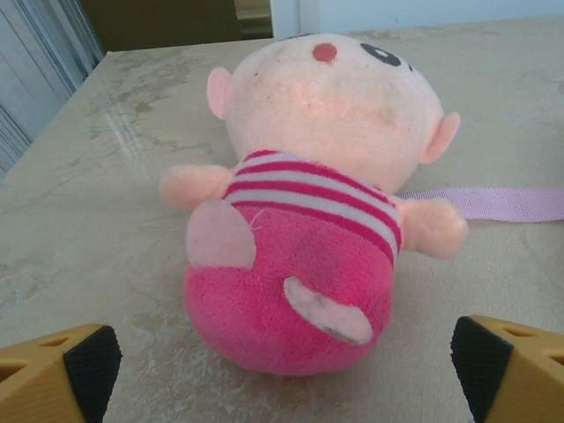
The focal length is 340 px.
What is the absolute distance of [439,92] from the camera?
0.29 meters

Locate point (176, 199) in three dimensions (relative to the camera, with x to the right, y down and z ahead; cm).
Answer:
(-4.6, -0.4, 15.7)

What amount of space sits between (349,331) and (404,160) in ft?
0.27

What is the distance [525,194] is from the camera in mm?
208

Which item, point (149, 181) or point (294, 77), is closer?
point (294, 77)

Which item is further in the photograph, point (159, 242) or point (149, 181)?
point (149, 181)

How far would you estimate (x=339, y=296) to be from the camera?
114 millimetres

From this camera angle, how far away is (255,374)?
0.16m

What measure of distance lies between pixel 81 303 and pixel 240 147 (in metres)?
0.12

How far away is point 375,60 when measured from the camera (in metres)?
0.16

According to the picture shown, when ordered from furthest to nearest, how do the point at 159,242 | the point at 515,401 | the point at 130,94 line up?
the point at 130,94
the point at 159,242
the point at 515,401

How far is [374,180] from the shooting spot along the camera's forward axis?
0.486 feet

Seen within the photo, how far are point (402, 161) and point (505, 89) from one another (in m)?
0.20

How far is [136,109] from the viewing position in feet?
1.07

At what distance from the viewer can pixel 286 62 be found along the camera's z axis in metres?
0.16

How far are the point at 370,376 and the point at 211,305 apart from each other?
0.08 meters

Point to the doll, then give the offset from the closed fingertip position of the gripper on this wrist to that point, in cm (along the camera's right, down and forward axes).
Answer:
(317, 220), offset (1.4, -3.0, 3.2)

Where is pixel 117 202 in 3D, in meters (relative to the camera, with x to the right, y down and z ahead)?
(-0.114, -0.005, 0.243)
